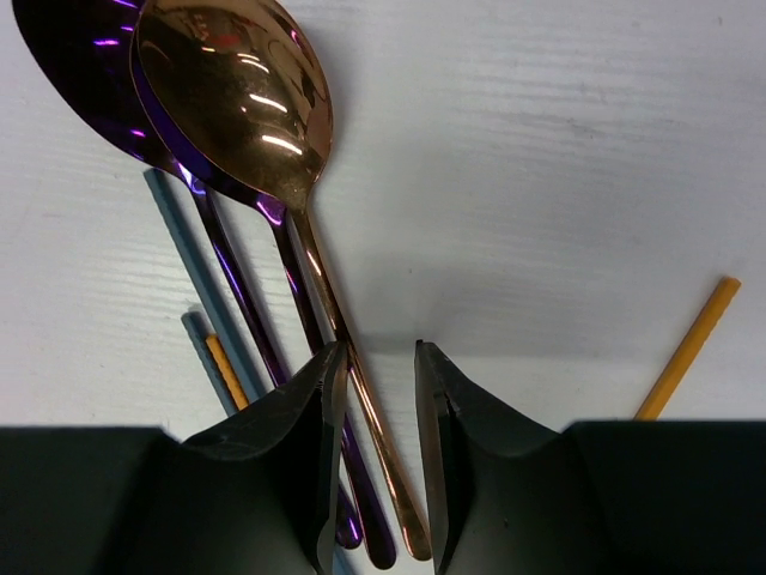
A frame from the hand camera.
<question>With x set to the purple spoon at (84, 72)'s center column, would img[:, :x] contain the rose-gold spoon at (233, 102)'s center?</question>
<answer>no</answer>
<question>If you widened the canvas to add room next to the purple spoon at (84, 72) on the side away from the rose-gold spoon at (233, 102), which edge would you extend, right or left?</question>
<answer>left</answer>
